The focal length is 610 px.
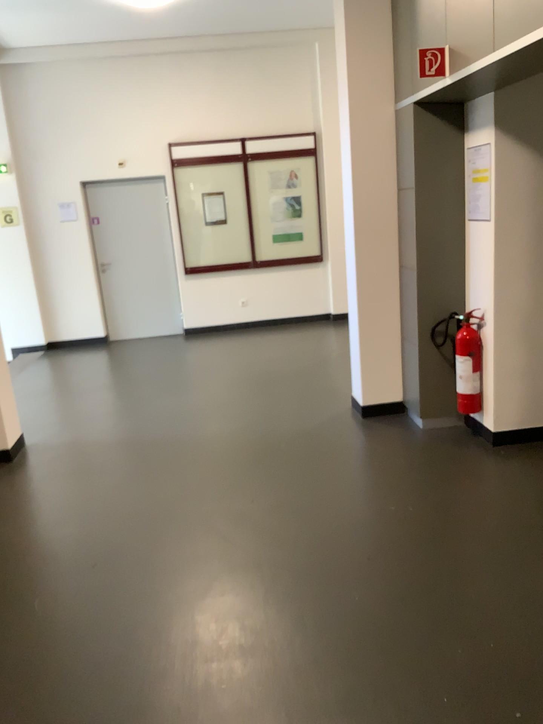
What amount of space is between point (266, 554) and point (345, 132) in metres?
2.73

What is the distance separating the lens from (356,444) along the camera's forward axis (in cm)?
399

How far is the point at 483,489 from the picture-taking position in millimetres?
3229

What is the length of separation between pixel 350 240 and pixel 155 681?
2.97 m

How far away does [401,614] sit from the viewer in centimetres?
232

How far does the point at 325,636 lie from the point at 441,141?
289cm

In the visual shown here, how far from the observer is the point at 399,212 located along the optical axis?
160 inches

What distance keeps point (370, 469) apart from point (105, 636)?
1796mm

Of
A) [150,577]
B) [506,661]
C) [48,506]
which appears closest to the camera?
[506,661]

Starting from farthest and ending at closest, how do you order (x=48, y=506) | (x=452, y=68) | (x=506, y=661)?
(x=48, y=506) → (x=452, y=68) → (x=506, y=661)

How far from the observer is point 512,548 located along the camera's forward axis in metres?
2.68

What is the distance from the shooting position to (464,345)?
3906mm

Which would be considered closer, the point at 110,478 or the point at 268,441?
the point at 110,478

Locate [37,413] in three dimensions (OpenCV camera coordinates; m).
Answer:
(-1.91, 0.48, 4.97)

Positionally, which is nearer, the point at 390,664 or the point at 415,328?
the point at 390,664

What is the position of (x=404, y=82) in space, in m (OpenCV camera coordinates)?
(0.81, -1.63, 3.65)

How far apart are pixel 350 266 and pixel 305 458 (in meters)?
1.37

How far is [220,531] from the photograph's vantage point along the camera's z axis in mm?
3025

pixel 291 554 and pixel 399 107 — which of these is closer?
pixel 291 554

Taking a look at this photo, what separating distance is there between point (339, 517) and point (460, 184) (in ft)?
7.12

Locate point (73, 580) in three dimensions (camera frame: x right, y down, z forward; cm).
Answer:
(-88, 101, 272)

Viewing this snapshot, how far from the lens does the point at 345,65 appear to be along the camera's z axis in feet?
12.8

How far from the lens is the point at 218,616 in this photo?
240 cm
